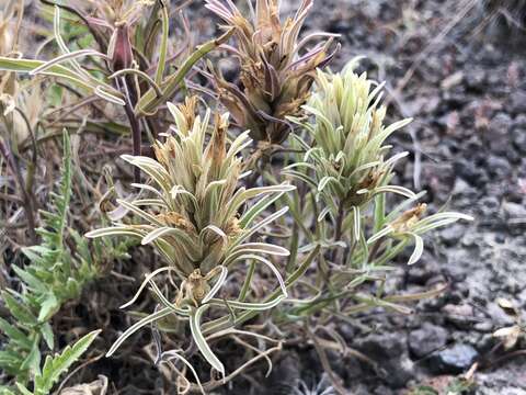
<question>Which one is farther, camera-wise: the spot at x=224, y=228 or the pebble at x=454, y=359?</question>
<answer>pebble at x=454, y=359</answer>
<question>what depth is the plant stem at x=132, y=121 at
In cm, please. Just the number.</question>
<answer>30.5</answer>
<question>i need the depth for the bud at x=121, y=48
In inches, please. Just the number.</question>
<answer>11.5</answer>
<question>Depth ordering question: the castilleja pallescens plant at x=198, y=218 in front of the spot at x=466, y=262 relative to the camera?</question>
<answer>yep</answer>
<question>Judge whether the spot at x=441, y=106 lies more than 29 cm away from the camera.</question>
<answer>yep</answer>
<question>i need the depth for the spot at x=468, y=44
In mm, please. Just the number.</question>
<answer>478</answer>
